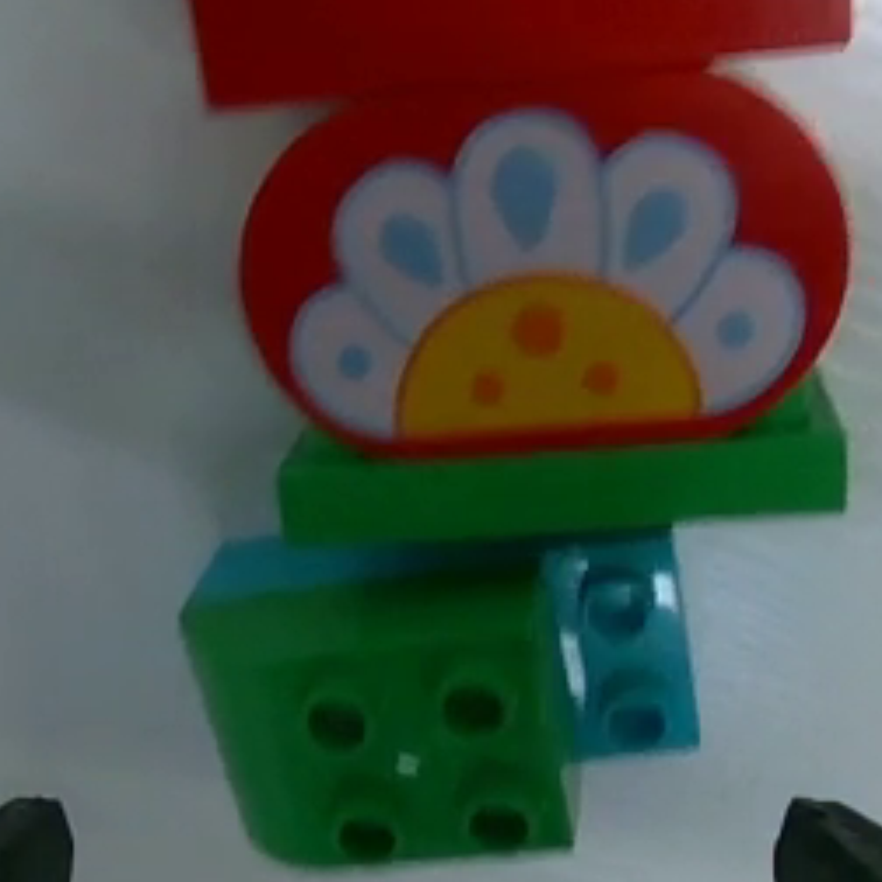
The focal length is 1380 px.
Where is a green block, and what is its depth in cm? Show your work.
Position in the image: (393, 726)
Edge pixels: (217, 741), (565, 702)
Size in the image = √((565 − 217)² + (741 − 702)²) = 350 px
Actual size ≈ 4.4 cm
Distance from the camera = focal length × actual size ÷ size in the image = 1380 × 4.4 ÷ 350 = 17.3 cm
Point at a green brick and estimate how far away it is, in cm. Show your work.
Position in the image: (782, 463)
Edge pixels: (282, 492), (844, 444)
Size in the image = √((844 − 282)² + (492 − 444)²) = 564 px
Actual size ≈ 6.2 cm
Distance from the camera = focal length × actual size ÷ size in the image = 1380 × 6.2 ÷ 564 = 15.2 cm
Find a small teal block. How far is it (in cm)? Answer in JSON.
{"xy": [617, 586], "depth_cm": 16.6}
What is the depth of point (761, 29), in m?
0.13
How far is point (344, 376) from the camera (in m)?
0.15
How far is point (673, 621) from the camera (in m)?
0.17
